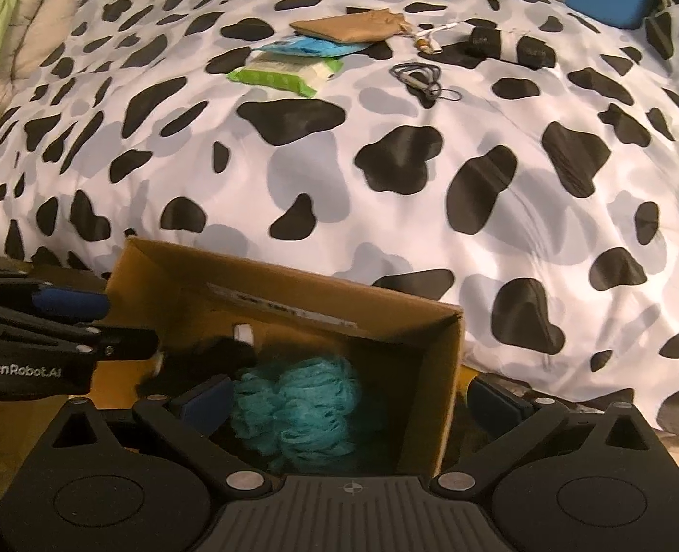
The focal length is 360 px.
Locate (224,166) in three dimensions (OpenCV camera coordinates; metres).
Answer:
(-0.097, -0.093, 0.286)

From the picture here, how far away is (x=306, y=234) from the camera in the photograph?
0.27 m

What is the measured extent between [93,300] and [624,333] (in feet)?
1.29

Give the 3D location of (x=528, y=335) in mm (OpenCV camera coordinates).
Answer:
(142, 44, 243)

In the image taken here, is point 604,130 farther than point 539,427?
Yes

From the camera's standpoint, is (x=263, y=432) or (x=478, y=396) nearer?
(x=478, y=396)

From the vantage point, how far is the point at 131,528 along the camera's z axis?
38 mm

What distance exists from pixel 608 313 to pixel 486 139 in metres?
0.17

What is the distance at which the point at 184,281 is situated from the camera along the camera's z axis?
29.9cm

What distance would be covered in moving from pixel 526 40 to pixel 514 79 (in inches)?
2.53

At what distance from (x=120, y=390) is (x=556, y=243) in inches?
14.60

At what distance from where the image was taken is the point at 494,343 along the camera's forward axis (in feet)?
0.82

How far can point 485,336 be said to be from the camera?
25.2 centimetres

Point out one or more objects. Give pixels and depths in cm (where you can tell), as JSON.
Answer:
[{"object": "cardboard box", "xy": [446, 366], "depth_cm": 19.8}, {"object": "teal mesh sponge", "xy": [299, 405]}, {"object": "cow-print duvet", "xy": [404, 174], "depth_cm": 26.0}]

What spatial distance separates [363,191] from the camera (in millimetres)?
263

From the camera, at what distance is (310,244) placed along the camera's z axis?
27.0 centimetres

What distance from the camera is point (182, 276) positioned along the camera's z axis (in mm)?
292

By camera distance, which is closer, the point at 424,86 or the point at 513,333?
the point at 513,333
